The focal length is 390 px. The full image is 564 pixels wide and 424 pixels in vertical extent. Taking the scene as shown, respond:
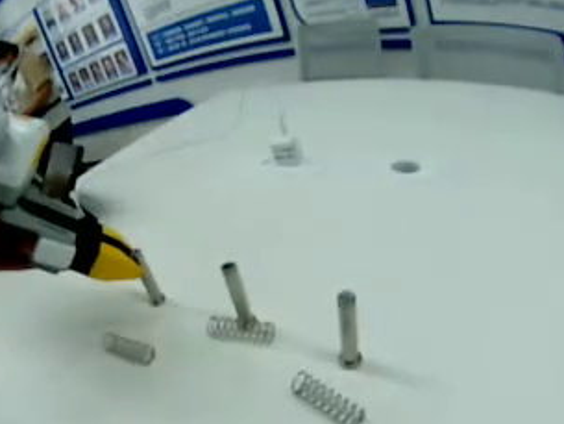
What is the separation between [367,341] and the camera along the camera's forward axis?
0.856ft

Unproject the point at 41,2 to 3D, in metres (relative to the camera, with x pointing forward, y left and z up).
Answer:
(2.716, 2.005, 2.081)

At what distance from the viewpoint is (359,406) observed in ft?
0.708

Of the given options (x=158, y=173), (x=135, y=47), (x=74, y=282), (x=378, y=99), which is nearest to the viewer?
(x=74, y=282)

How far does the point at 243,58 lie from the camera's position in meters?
2.406

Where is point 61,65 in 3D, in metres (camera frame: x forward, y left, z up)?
(3.068, 1.943, 1.489)

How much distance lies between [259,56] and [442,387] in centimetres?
240.9

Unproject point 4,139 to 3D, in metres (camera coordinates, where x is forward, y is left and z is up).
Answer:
(0.220, 0.188, 0.061)

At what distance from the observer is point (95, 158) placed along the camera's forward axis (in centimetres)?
363.5

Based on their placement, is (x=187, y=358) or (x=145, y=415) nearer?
(x=145, y=415)

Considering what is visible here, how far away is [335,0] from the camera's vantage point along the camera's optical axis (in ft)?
6.369

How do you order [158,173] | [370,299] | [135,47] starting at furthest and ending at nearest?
[135,47], [158,173], [370,299]

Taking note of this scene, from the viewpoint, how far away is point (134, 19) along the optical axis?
8.285ft

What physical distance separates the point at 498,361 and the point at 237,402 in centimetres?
18.3

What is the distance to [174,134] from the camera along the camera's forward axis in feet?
2.968

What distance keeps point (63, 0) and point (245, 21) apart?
5.704 ft

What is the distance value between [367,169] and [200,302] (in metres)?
0.292

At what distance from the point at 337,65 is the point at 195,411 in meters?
1.913

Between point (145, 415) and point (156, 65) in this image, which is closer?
point (145, 415)

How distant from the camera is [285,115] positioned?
81.6 cm

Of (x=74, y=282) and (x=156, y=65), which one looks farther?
(x=156, y=65)

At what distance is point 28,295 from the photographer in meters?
0.404

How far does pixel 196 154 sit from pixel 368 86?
0.506m
